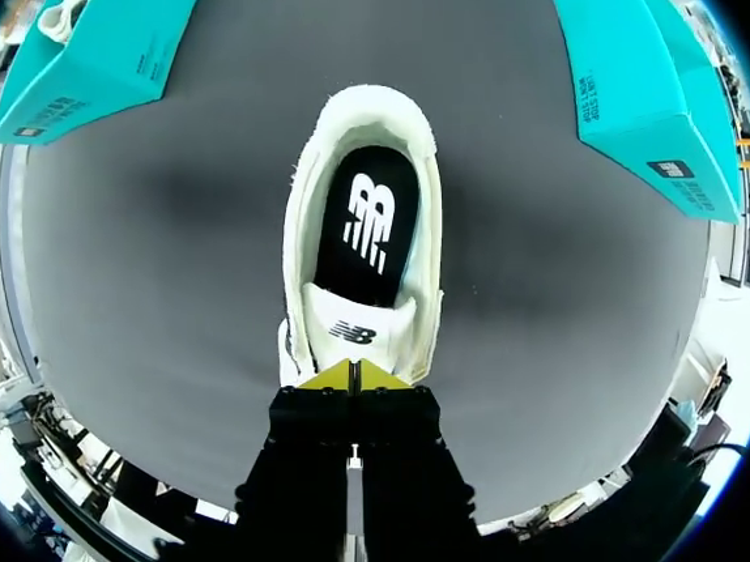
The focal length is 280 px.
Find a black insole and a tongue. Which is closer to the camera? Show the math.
Black insole: pixel (371, 205), depth ≈ 16.7 cm
Tongue: pixel (352, 330), depth ≈ 11.7 cm
Compare the depths: 11.7 < 16.7
Answer: tongue
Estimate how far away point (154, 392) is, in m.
0.258
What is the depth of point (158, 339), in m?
0.240
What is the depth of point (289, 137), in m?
0.200
